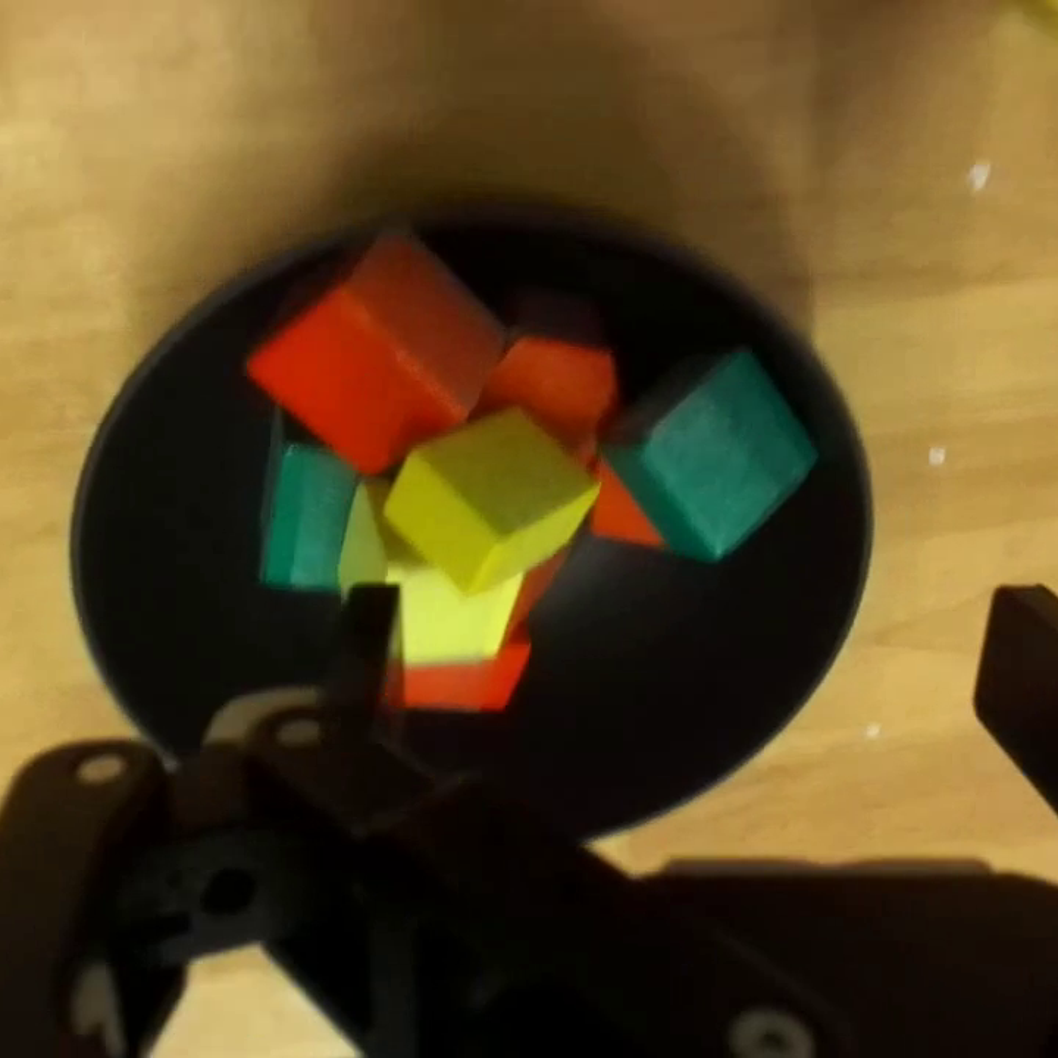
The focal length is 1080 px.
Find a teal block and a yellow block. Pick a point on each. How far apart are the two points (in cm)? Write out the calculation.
Teal block: at (719, 456), depth ≈ 23.5 cm
Yellow block: at (492, 497), depth ≈ 22.1 cm
Offset in the image plane ≈ 5.0 cm
Depth offset = 23.5 - 22.1 = 1.4 cm
Straight-line distance = sqrt(offset in the image plane^2 + depth offset^2) = sqrt(5.0^2 + 1.4^2) = 5.2 cm
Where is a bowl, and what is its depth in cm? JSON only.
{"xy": [697, 670], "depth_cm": 28.1}
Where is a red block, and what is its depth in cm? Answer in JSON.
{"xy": [379, 356], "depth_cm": 21.5}
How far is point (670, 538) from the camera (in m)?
0.250
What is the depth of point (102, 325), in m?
0.259
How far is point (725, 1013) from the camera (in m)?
0.069
